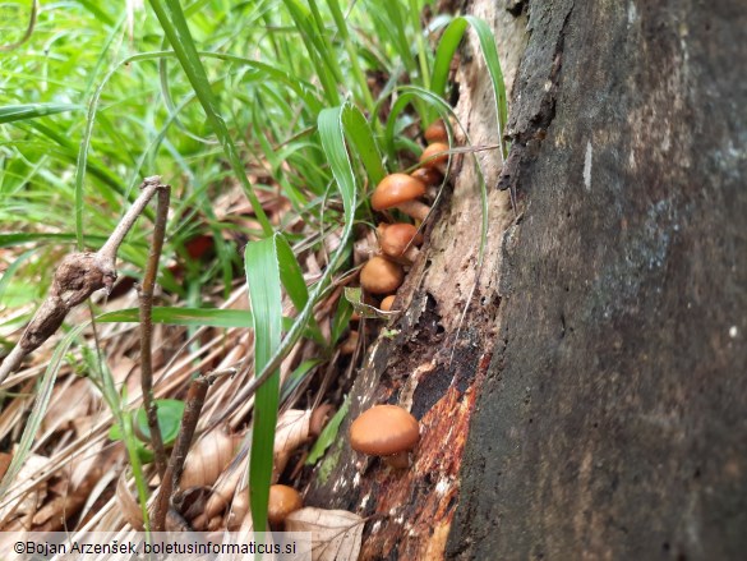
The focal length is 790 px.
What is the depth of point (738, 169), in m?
0.193
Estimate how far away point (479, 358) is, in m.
0.280
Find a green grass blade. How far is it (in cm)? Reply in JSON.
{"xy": [347, 201], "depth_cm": 27.9}
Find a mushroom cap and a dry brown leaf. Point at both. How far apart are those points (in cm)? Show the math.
Mushroom cap: at (384, 431), depth ≈ 27.2 cm
Dry brown leaf: at (289, 437), depth ≈ 32.6 cm
Difference in the image plane ≈ 4.1 cm
Depth difference = 32.6 - 27.2 = 5.4 cm
Straight-line distance = √(difference in the image plane² + depth difference²) = √(4.1² + 5.4²) = 6.8 cm
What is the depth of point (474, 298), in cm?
29.3
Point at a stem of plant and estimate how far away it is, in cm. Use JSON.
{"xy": [148, 327], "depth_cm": 26.7}
